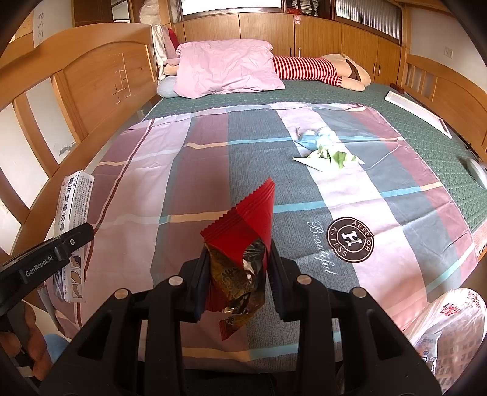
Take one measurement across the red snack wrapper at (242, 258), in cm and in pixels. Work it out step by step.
True span ≈ 3.0 cm
Edges: (210, 256), (267, 260)
Apparent span = √((267 − 210)² + (260 − 256)²) = 57 px
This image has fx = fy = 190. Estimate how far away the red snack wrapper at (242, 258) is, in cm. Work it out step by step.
Distance = focal length × true span ÷ apparent span = 190 × 3.0 ÷ 57 = 10.0 cm
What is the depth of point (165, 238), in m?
0.267
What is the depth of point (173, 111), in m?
0.644
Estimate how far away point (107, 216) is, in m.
0.299
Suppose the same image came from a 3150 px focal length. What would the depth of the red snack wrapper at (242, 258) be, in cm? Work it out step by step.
Distance = focal length × true span ÷ apparent span = 3150 × 3.0 ÷ 57 = 165.8 cm
